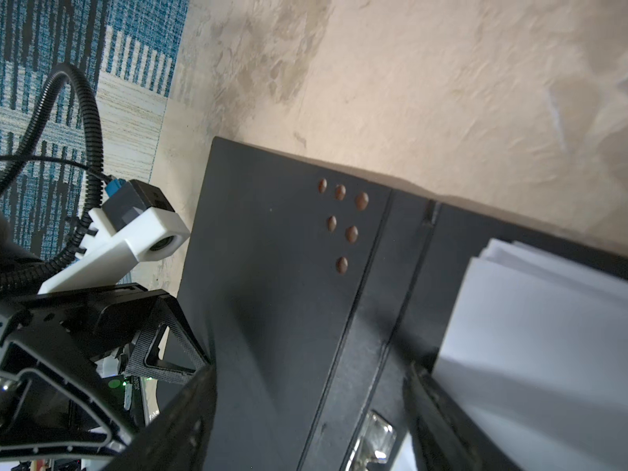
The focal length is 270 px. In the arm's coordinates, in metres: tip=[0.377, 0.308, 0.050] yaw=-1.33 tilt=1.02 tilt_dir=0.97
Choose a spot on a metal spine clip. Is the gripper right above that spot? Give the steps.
Metal spine clip: pixel (377, 440)
Going straight down, the gripper lands at: (360, 368)
Gap right in the picture ≈ 0.006 m
Gap up in the picture ≈ -0.024 m
Picture right, in the arm's axes = (cos(yaw), sin(yaw)) = (cos(-1.33), sin(-1.33)) = (0.238, -0.971)
Picture up, in the arm's axes = (-sin(yaw), cos(yaw)) = (0.971, 0.238)
Move = gap right × picture right + gap up × picture up = 0.006 × (0.238, -0.971) + (-0.024) × (0.971, 0.238) = (-0.022, -0.012) m
New position = tip + move = (0.377, 0.308) + (-0.022, -0.012) = (0.355, 0.296) m
Distance to move = √((-0.022)² + (-0.012)²) = 0.025 m
Lined up (within 0.02 m)? 0.025 ≥ 0.02, so no
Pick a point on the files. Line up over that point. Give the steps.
Files: pixel (571, 346)
Going straight down, the gripper lands at: (360, 368)
Gap right in the picture ≈ 0.069 m
Gap up in the picture ≈ 0.016 m
Picture right, in the arm's axes = (cos(yaw), sin(yaw)) = (cos(-1.33), sin(-1.33)) = (0.238, -0.971)
Picture up, in the arm's axes = (-sin(yaw), cos(yaw)) = (0.971, 0.238)
Move = gap right × picture right + gap up × picture up = 0.069 × (0.238, -0.971) + 0.016 × (0.971, 0.238) = (0.032, -0.063) m
New position = tip + move = (0.377, 0.308) + (0.032, -0.063) = (0.409, 0.245) m
Distance to move = √(0.032² + (-0.063)²) = 0.071 m
Already lined up (within 0.02 m)? 0.071 ≥ 0.02, so no
